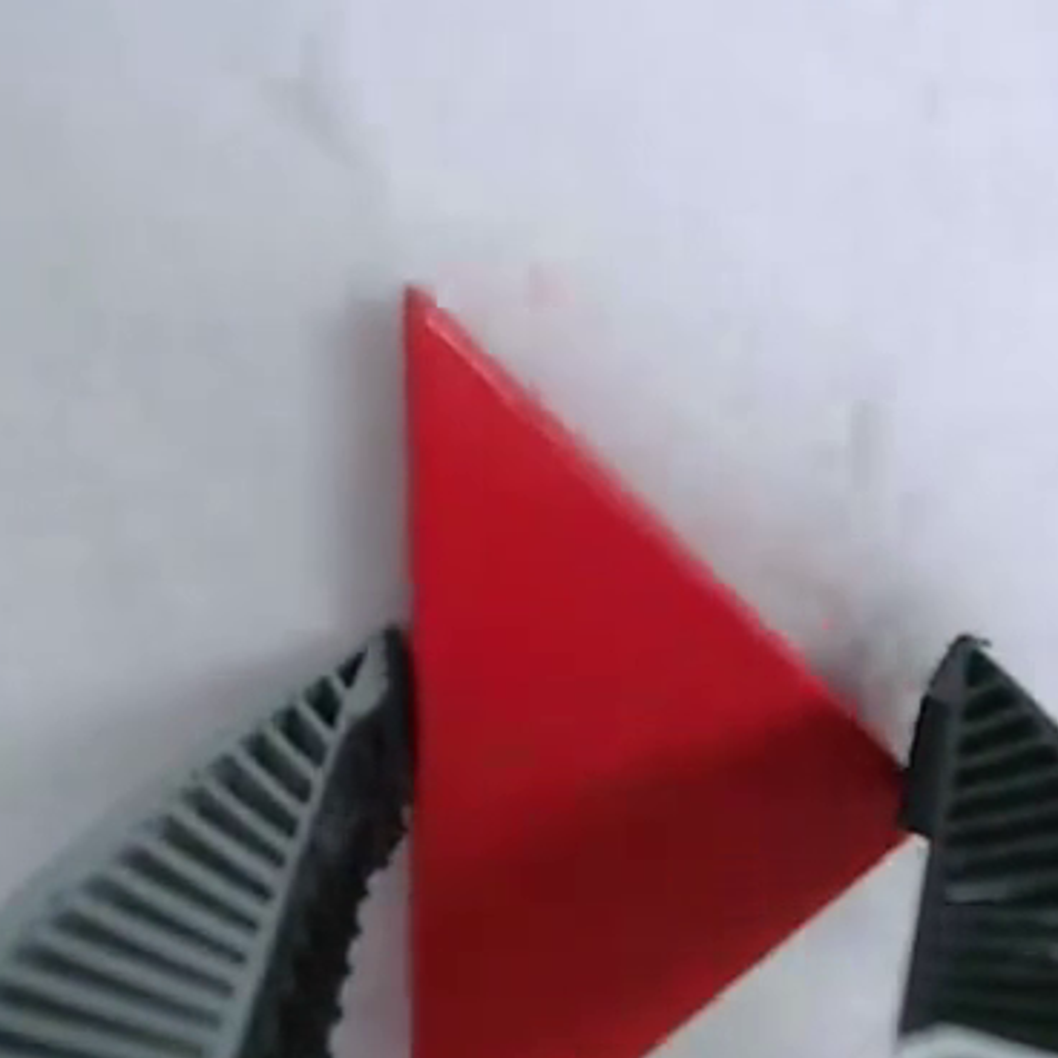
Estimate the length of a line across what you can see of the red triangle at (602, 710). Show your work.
Real size: about 3.9 cm
Edges: (419, 713), (844, 708)
Size in pixels = sqrt((844 - 419)^2 + (713 - 708)^2) = 425 px
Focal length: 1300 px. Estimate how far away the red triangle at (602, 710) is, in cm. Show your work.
Distance = focal length * real size / size in pixels = 1300 * 3.9 / 425 = 11.9 cm
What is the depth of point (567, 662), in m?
0.118
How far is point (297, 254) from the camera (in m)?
0.108
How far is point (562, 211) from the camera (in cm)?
11.0
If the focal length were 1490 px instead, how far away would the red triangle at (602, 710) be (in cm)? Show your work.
Distance = focal length * real size / size in pixels = 1490 * 3.9 / 425 = 13.7 cm
